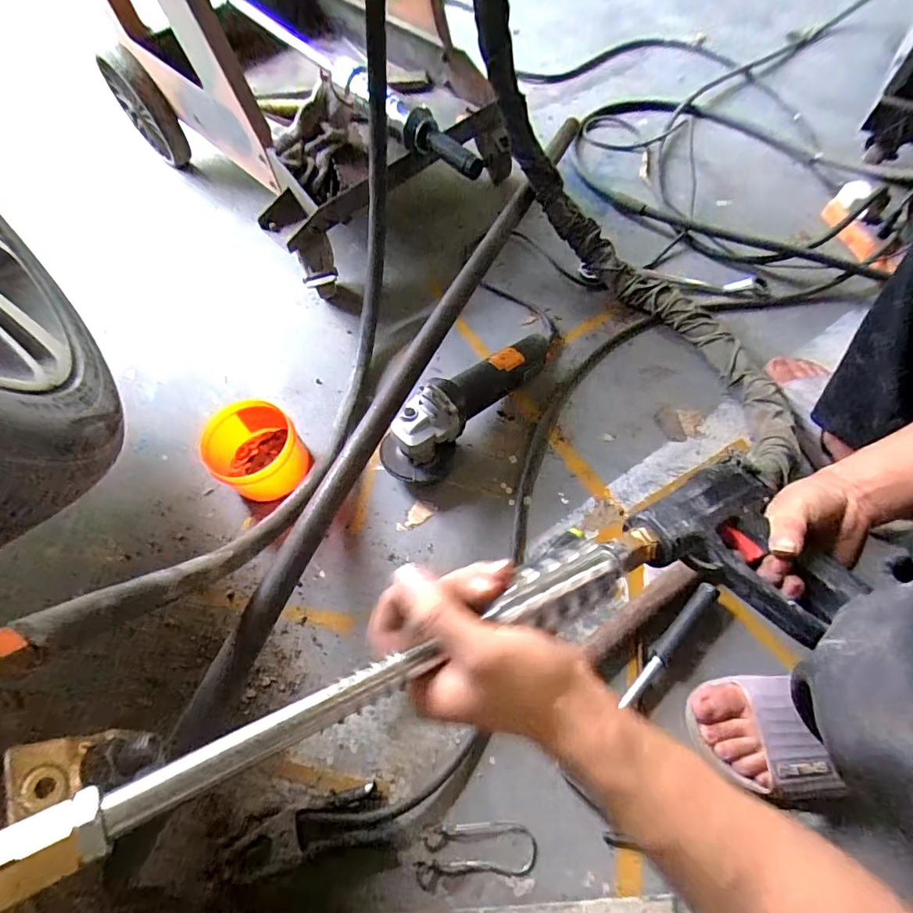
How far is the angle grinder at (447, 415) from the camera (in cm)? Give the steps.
Opposite edges: (537, 333), (402, 481)
Physical size ≈ 27.0 cm
Apparent size = √((537 - 402)² + (481 - 333)²) = 200 px
Focal length ≈ 470 px
Distance = focal length × physical size / apparent size = 470 × 27.0 / 200 = 63.5 cm
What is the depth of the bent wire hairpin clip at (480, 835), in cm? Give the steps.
Opposite edges: (414, 862), (538, 845)
Physical size ≈ 12.1 cm
Apparent size = √((538 - 414)² + (862 - 845)²) = 125 px
Distance = focal length × physical size / apparent size = 470 × 12.1 / 125 = 45.5 cm
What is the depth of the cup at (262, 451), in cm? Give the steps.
Opposite edges: (199, 450), (309, 451)
Physical size ≈ 14.6 cm
Apparent size = √((309 - 199)² + (451 - 450)²) = 110 px
Distance = focal length × physical size / apparent size = 470 × 14.6 / 110 = 62.4 cm
